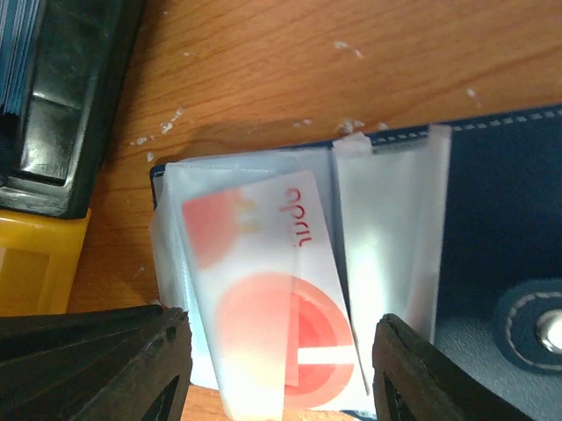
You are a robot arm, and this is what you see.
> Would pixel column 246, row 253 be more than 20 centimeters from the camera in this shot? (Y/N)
N
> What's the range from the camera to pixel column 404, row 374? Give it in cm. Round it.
7
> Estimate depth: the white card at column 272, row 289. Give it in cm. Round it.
12
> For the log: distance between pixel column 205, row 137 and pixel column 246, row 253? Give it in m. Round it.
0.05
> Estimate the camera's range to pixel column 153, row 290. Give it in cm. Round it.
17
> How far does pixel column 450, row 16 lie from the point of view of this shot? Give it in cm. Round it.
10
